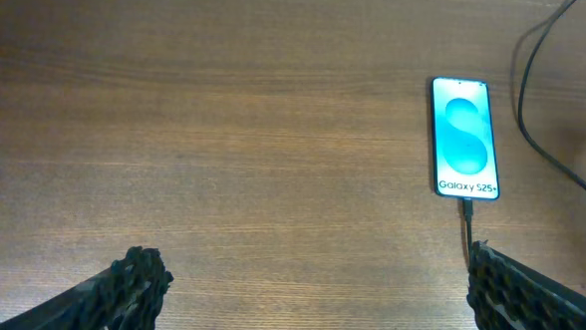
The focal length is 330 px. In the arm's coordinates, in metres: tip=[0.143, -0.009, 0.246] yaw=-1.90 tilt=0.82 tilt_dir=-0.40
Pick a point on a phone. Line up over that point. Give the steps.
Phone: at (465, 170)
Going straight down, the gripper lands at: (297, 270)
Offset right in the picture ≈ 0.194 m
Offset up in the picture ≈ 0.111 m
Picture right, in the arm's axes = (cos(yaw), sin(yaw)) = (cos(-1.90), sin(-1.90)) = (-0.323, -0.946)
Picture up, in the arm's axes = (-sin(yaw), cos(yaw)) = (0.946, -0.323)
Move = offset right × picture right + offset up × picture up = 0.194 × (-0.323, -0.946) + 0.111 × (0.946, -0.323) = (0.042, -0.219) m
New position = tip + move = (0.143, -0.009) + (0.042, -0.219) = (0.185, -0.228) m
Length of the move = √(0.042² + (-0.219)²) = 0.223 m
Lined up already (within 0.02 m)? 0.223 ≥ 0.02, so no
